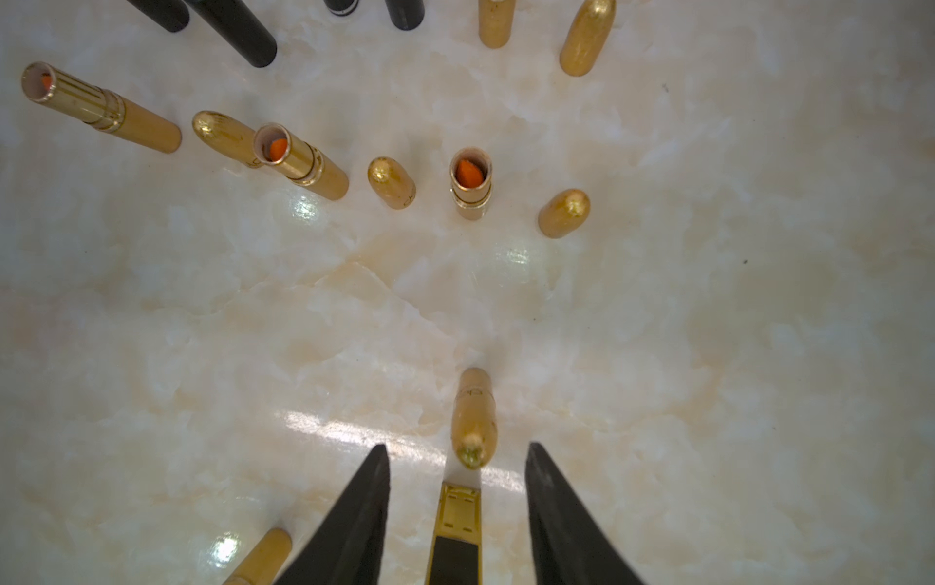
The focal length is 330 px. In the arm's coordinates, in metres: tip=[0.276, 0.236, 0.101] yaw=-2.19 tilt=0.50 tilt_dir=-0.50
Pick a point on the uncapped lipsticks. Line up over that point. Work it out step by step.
Uncapped lipsticks: pixel (470, 182)
Spot straight below the gripper: (463, 431)
Offset right in the picture: about 0.001 m
Offset up in the picture: about 0.089 m
Picture right, in the arm's axes = (cos(yaw), sin(yaw)) = (cos(-2.19), sin(-2.19)) = (-0.580, -0.814)
Picture up, in the arm's axes = (-sin(yaw), cos(yaw)) = (0.814, -0.580)
Move = offset right * picture right + offset up * picture up = 0.001 * (-0.580, -0.814) + 0.089 * (0.814, -0.580) = (0.072, -0.052) m
New position = tip + move = (0.276, 0.236) + (0.072, -0.052) = (0.348, 0.184) m
Length of the move = sqrt(0.072^2 + (-0.052)^2) = 0.089 m
Lined up to begin with (within 0.02 m)? 0.089 >= 0.02, so no
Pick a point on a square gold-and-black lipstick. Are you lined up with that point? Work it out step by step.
Square gold-and-black lipstick: pixel (455, 527)
Spot straight below the gripper: (463, 431)
Offset right in the picture: about -0.006 m
Offset up in the picture: about -0.056 m
Picture right, in the arm's axes = (cos(yaw), sin(yaw)) = (cos(-2.19), sin(-2.19)) = (-0.580, -0.814)
Picture up, in the arm's axes = (-sin(yaw), cos(yaw)) = (0.814, -0.580)
Move = offset right * picture right + offset up * picture up = -0.006 * (-0.580, -0.814) + (-0.056) * (0.814, -0.580) = (-0.042, 0.037) m
New position = tip + move = (0.276, 0.236) + (-0.042, 0.037) = (0.234, 0.273) m
Length of the move = sqrt((-0.042)^2 + 0.037^2) = 0.056 m
Lined up (within 0.02 m)? 0.056 >= 0.02, so no
